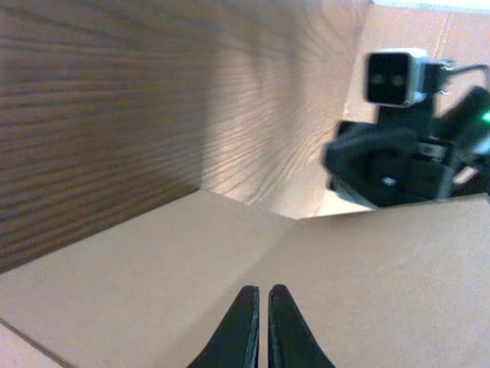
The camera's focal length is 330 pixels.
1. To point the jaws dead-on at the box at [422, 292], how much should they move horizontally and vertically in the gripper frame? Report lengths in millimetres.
68 millimetres to the right / 30 millimetres down
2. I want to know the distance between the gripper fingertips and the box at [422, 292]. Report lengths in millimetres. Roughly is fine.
82 millimetres
